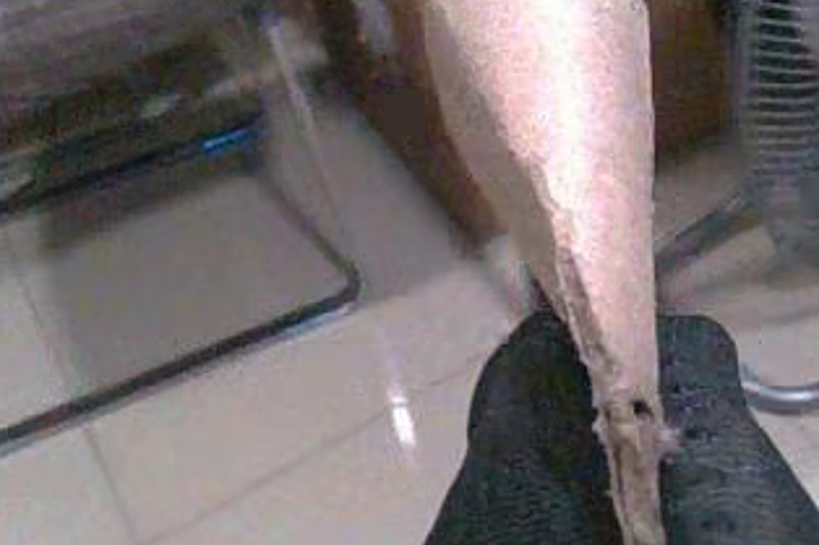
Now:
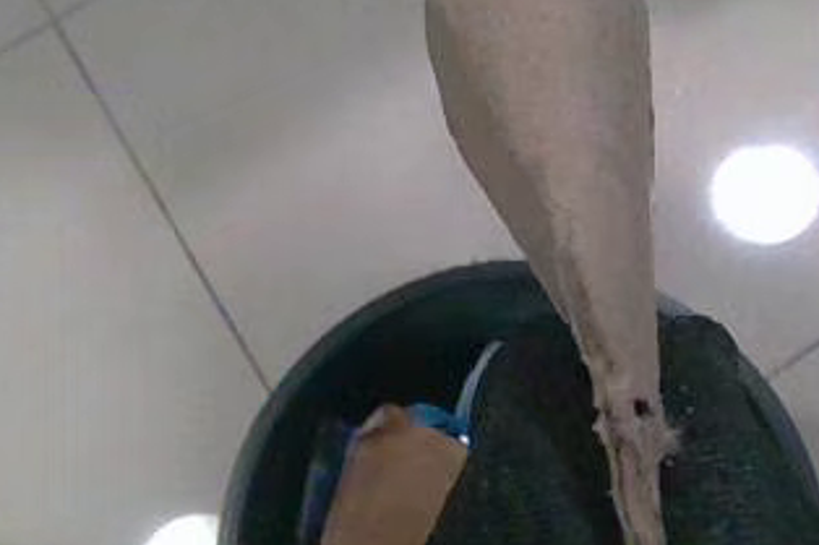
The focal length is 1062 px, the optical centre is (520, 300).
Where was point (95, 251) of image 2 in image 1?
out of view
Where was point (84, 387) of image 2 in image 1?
out of view
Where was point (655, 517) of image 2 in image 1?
on the gripper
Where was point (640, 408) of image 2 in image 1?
on the gripper
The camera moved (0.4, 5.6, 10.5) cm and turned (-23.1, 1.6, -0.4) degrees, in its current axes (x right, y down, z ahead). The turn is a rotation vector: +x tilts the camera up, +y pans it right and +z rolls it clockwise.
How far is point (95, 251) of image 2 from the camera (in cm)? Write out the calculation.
Same point in image 1: out of view, so can't triangulate
Estimated depth ≈ 75.1 cm
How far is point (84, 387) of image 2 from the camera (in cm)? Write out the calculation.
Same point in image 1: out of view, so can't triangulate
Estimated depth ≈ 71.1 cm
